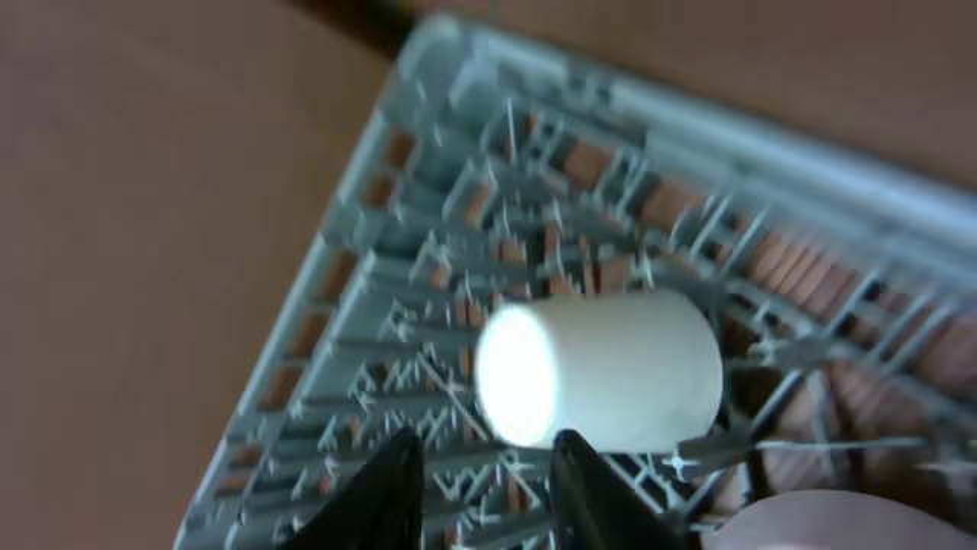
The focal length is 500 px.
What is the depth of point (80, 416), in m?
0.38
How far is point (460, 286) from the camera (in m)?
0.38
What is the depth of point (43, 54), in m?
0.27
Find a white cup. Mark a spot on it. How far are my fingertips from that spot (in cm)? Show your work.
Where the fingertips would meet: pixel (483, 454), depth ≈ 9.5 cm
White cup: pixel (602, 372), depth ≈ 18.4 cm
Ahead = object depth − fingertip depth = 18.4 − 9.5 = 8.9 cm
Right of the fingertips ≈ 4.4 cm
Down from the fingertips ≈ 0.2 cm
Distance = √(ahead² + right² + down²) = √(8.9² + 4.4² + 0.2²) = 9.9 cm
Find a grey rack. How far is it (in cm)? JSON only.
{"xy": [457, 199], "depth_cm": 39.0}
